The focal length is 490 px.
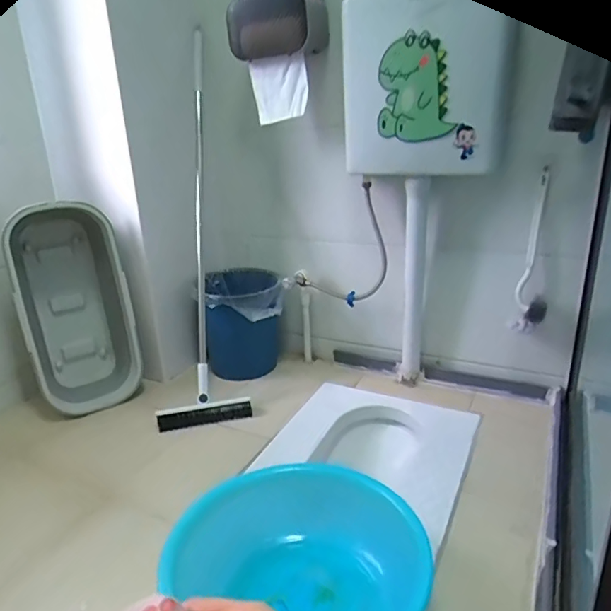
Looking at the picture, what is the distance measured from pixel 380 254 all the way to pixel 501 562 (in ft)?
2.406

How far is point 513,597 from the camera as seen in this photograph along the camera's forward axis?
2.594 ft

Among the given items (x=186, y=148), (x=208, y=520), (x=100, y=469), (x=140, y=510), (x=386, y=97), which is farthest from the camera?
(x=186, y=148)

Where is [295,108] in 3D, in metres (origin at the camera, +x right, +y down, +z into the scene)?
(-0.024, -0.463, 1.159)

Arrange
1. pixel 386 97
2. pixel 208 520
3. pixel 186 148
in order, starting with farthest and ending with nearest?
pixel 186 148, pixel 386 97, pixel 208 520

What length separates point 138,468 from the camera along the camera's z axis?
1166 millimetres

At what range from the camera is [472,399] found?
4.281 ft

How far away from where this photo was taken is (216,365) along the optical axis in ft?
4.677

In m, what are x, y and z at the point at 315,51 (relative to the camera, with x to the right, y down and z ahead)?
(0.024, -0.602, 1.167)

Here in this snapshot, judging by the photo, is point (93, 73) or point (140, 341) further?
point (140, 341)

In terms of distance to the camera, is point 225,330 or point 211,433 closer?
point 211,433

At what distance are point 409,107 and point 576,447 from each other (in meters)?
0.772

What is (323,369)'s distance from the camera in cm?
148.1

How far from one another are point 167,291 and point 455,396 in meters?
0.826

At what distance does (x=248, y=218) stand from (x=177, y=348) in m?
0.440

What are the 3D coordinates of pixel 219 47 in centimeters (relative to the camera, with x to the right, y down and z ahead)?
(-20.9, -62.9, 120.0)

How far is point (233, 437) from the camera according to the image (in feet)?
3.971

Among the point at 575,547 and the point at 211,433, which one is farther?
the point at 211,433

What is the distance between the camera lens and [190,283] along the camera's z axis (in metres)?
1.321

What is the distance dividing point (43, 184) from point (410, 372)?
3.746 feet

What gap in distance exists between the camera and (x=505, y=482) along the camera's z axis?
0.905 metres

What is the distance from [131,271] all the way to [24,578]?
0.743 metres

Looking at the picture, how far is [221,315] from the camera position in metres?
1.328
